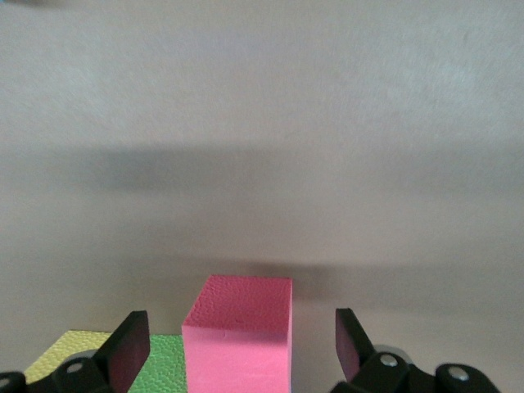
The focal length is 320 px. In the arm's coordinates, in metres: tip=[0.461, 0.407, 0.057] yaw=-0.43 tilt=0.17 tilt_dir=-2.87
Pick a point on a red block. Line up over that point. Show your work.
Red block: at (241, 315)
Going straight down, the gripper lands at: (259, 262)
Offset right in the image ≈ -0.004 m
Offset up in the image ≈ -0.011 m
Image right, in the arm's axes = (cos(yaw), sin(yaw)) = (cos(-0.43), sin(-0.43)) = (0.909, -0.417)
Image up, in the arm's axes = (-sin(yaw), cos(yaw)) = (0.417, 0.909)
Move = offset right × image right + offset up × image up = -0.004 × (0.909, -0.417) + (-0.011) × (0.417, 0.909) = (-0.008, -0.008) m
Target = tip + move = (0.461, 0.407) + (-0.008, -0.008) = (0.453, 0.399) m
Distance to move = √((-0.008)² + (-0.008)²) = 0.011 m
Lined up already (within 0.02 m)? 0.011 < 0.02, so yes
